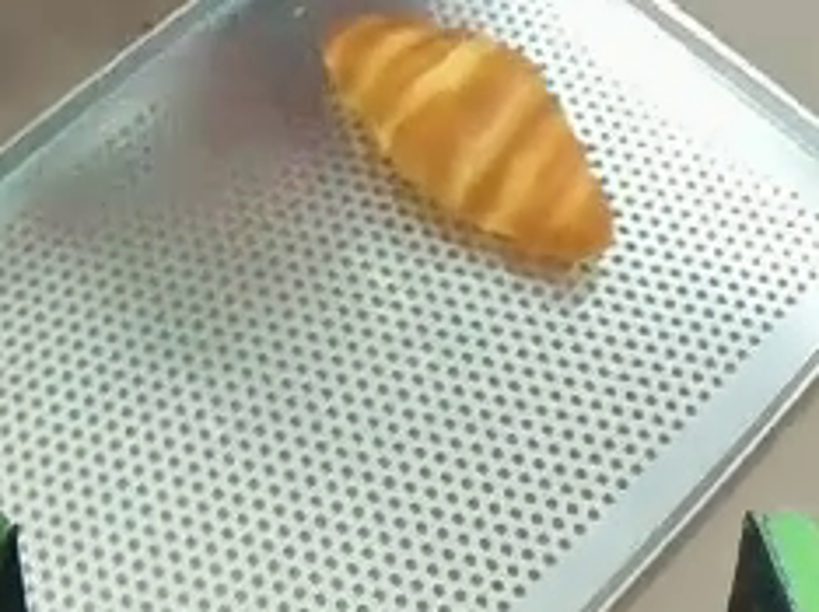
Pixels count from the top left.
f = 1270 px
vertically in the picture, does the croissant go down or up to reach the perforated metal tray seen at column 327, row 463?
Answer: Down
Horizontally in the photo, is the path from the perforated metal tray seen at column 327, row 463 to the croissant to the right or to the left?
Answer: Right
Is the croissant under 0.1 m wide?
Answer: Yes
